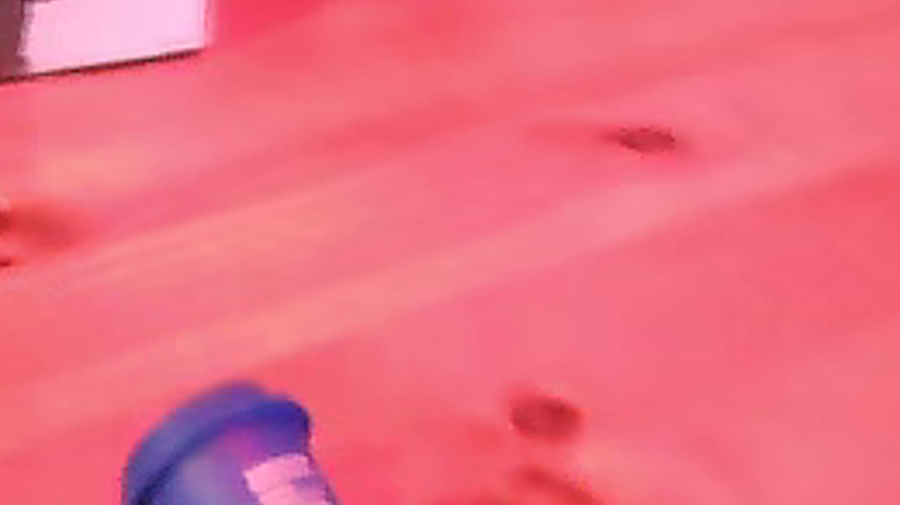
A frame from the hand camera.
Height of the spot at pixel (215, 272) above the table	0 mm
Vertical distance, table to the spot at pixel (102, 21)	16 mm
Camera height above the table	222 mm
